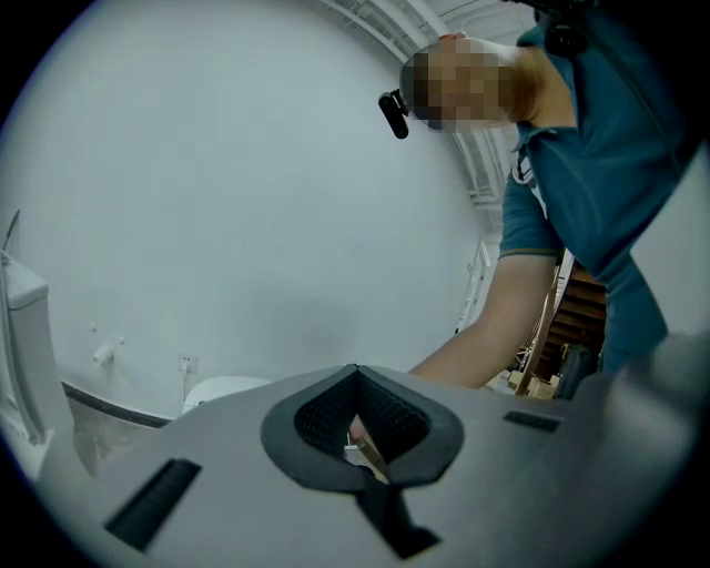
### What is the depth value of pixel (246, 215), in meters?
Roughly 0.524 meters

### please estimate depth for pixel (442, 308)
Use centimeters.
Roughly 163.4 centimeters

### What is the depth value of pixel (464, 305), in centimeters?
Roughly 212.2 centimeters

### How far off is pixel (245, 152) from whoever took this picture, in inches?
Roughly 18.0 inches

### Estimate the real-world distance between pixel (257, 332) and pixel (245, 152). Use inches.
Roughly 27.9 inches

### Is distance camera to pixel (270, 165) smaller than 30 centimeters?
Nope

